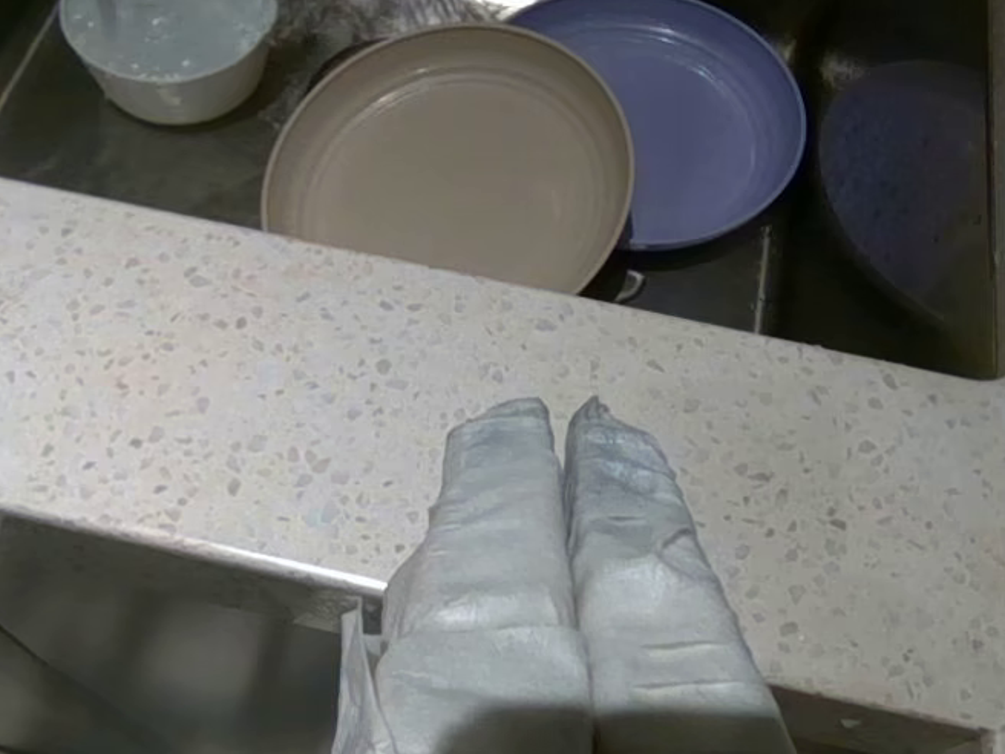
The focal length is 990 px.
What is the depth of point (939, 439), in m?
0.257
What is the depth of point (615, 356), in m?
0.261
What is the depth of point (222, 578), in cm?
24.4
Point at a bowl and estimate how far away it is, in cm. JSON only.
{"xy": [170, 23], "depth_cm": 55.0}
